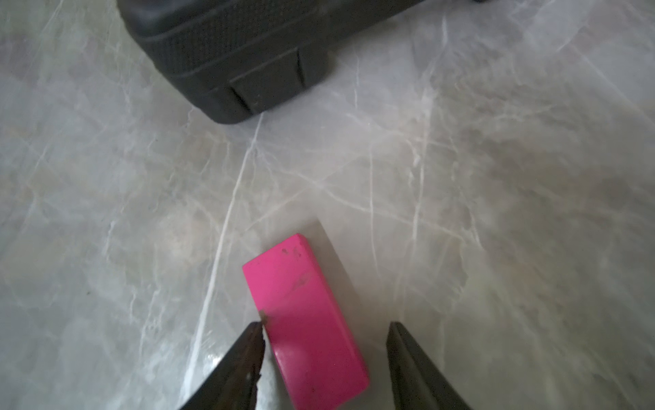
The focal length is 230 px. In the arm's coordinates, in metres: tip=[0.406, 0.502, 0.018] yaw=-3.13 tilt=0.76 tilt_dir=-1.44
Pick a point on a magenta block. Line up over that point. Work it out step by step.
Magenta block: at (306, 319)
Going straight down, the gripper lands at: (326, 336)
Error right in the image ≈ -0.007 m
Error up in the image ≈ 0.006 m
Image right, in the arm's axes = (cos(yaw), sin(yaw)) = (cos(-3.13), sin(-3.13)) = (-1.000, -0.012)
Image up, in the arm's axes = (-sin(yaw), cos(yaw)) = (0.012, -1.000)
Move = error right · image right + error up · image up = -0.007 · (-1.000, -0.012) + 0.006 · (0.012, -1.000) = (0.007, -0.006) m
New position = tip + move = (0.406, 0.502) + (0.007, -0.006) = (0.413, 0.496) m
Length of the move = √(0.007² + (-0.006)²) = 0.009 m
Lined up already (within 0.02 m)? 0.009 < 0.02, so yes
